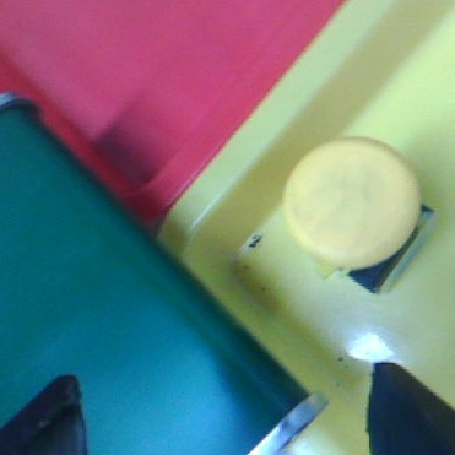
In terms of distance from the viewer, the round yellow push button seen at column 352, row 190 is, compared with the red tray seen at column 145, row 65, closer.
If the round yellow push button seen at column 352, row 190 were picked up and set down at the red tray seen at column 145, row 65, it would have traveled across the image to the left.
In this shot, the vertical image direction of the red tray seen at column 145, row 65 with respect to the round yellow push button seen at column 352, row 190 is up.
